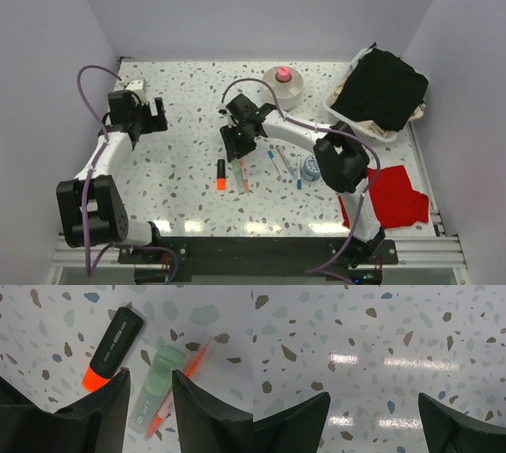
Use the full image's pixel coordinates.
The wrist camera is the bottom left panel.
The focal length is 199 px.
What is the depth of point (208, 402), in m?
0.082
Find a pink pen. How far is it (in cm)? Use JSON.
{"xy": [188, 370], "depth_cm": 16.8}
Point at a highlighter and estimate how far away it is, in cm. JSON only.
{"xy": [113, 348], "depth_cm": 17.6}
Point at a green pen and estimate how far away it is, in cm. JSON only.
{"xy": [156, 385], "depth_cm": 17.3}
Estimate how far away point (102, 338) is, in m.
0.180
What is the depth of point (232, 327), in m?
0.142
